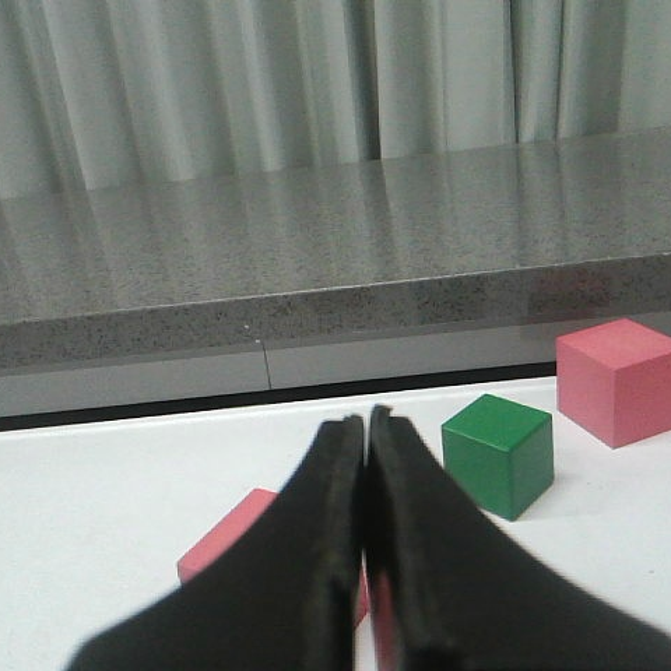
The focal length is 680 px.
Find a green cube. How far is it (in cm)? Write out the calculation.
Position in the image: (501, 452)
Opposite edges: (463, 409), (544, 490)
Size in the image = √((544 − 463)² + (490 − 409)²) = 115 px
Real size ≈ 6.8 cm
Depth = focal length × real size / size in the image = 680 × 6.8 / 115 = 40.2 cm
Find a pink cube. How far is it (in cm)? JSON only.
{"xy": [624, 380], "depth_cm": 44.0}
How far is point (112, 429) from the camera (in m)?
0.563
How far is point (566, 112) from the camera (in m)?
1.119
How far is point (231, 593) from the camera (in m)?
0.066
